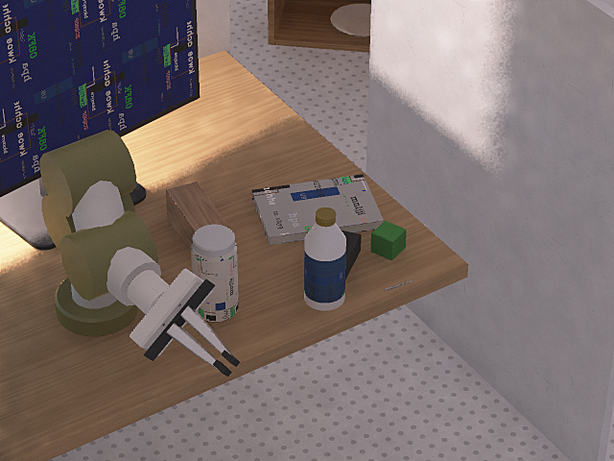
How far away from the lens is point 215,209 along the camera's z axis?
2.73m

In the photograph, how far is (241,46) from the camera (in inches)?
175.12

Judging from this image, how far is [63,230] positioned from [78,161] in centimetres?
11.9

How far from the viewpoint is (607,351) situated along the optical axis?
3087 millimetres

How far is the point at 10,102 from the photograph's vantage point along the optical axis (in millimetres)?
2644

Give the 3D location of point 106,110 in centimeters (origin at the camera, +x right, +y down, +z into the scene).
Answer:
(-31.8, -19.0, 279.9)

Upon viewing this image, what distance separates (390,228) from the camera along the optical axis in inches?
107.25

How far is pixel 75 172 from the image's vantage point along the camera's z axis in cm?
240.3

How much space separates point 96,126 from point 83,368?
1.484 feet

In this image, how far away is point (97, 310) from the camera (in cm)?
257.5

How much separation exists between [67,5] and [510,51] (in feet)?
2.66

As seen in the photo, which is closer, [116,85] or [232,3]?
[116,85]

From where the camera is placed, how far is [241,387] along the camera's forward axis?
11.387ft

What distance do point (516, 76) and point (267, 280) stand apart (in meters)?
0.65

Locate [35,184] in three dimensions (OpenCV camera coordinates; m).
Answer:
(-0.439, -0.074, 2.856)

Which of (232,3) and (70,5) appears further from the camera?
(232,3)
